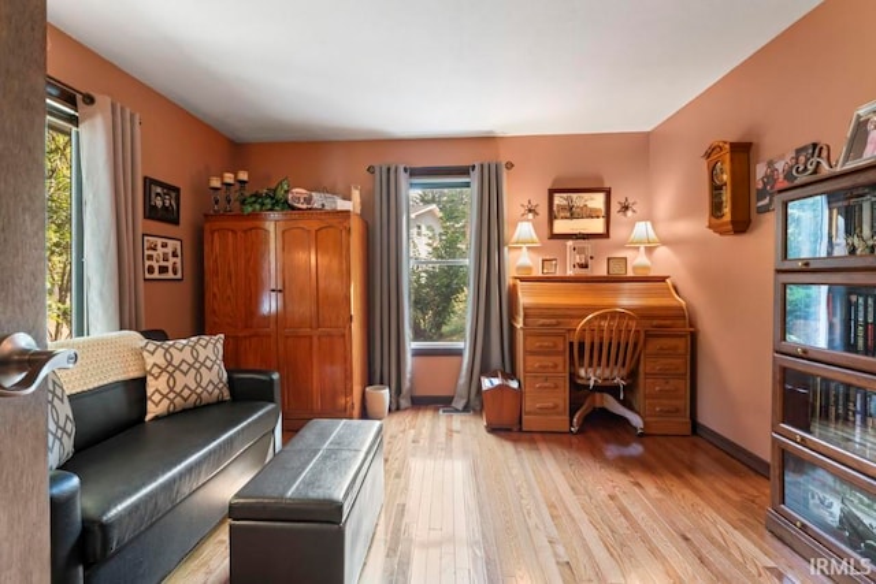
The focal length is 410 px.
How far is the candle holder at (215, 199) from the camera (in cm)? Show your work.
Edges: (215, 187), (215, 212)
True size ≈ 22.2 cm
Apparent size = 212 − 187 = 25 px
Distance = focal length × true size / apparent size = 410 × 22.2 / 25 = 364.1 cm
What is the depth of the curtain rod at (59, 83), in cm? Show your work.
Edges: (46, 79), (95, 102)
True size ≈ 30.1 cm
Apparent size = √((95 − 46)² + (102 − 79)²) = 54 px
Distance = focal length × true size / apparent size = 410 × 30.1 / 54 = 228.5 cm
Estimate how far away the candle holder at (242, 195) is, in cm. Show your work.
Edges: (242, 176), (242, 212)
True size ≈ 30.7 cm
Apparent size = 212 − 176 = 36 px
Distance = focal length × true size / apparent size = 410 × 30.7 / 36 = 349.6 cm
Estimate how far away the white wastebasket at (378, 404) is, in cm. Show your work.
Edges: (377, 385), (377, 419)
True size ≈ 29.7 cm
Apparent size = 419 − 385 = 34 px
Distance = focal length × true size / apparent size = 410 × 29.7 / 34 = 358.1 cm
